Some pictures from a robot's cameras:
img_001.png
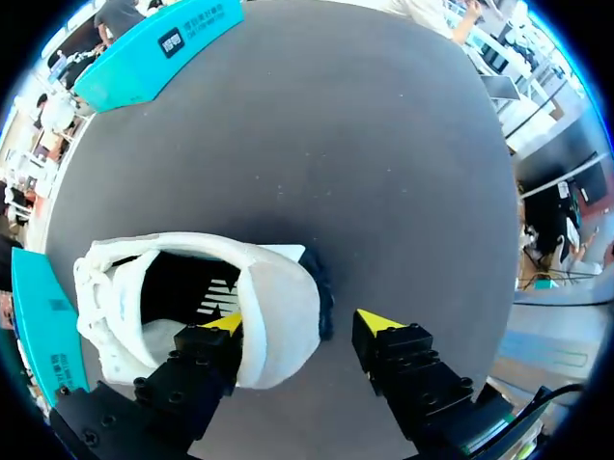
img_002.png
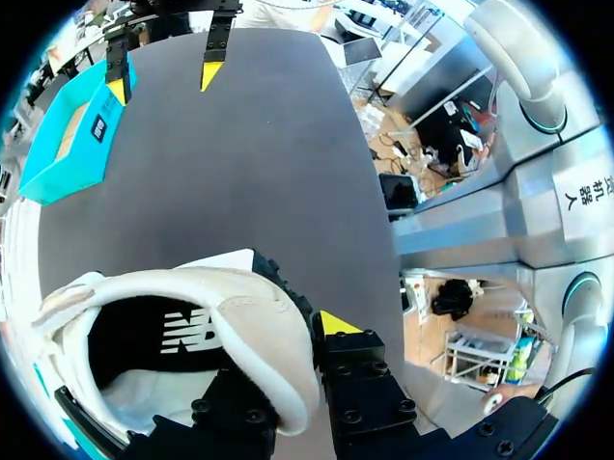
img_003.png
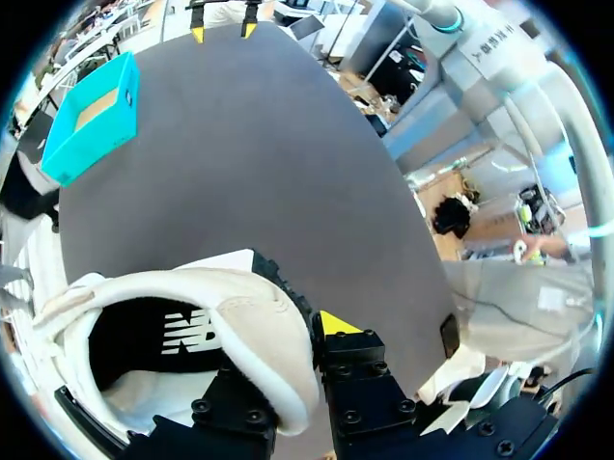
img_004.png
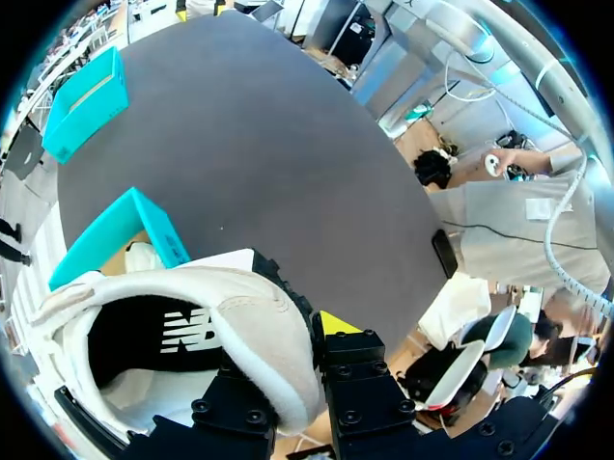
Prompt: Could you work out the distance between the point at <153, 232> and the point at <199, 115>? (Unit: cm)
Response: 35.8 centimetres

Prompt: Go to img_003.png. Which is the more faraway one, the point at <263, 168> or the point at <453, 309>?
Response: The point at <453, 309>

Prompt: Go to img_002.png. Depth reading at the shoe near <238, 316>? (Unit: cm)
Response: 7.0 centimetres

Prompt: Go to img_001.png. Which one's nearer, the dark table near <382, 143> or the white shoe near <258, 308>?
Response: The white shoe

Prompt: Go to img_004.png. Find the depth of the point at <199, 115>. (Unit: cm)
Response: 40.8 centimetres

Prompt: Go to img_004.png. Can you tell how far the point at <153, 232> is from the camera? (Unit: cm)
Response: 22.0 centimetres

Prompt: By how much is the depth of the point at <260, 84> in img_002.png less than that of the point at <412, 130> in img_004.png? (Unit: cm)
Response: 134.9 centimetres

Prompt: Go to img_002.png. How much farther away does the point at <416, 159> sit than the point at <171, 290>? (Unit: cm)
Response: 153.4 centimetres

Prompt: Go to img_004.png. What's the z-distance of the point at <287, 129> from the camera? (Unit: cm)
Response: 46.9 centimetres

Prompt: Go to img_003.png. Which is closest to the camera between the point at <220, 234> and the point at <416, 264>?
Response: The point at <220, 234>

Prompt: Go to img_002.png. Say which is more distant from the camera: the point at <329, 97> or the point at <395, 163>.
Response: The point at <395, 163>

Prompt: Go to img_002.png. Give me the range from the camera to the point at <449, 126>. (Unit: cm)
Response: 133.9 centimetres

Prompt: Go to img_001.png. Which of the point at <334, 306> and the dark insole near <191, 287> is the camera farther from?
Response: The point at <334, 306>

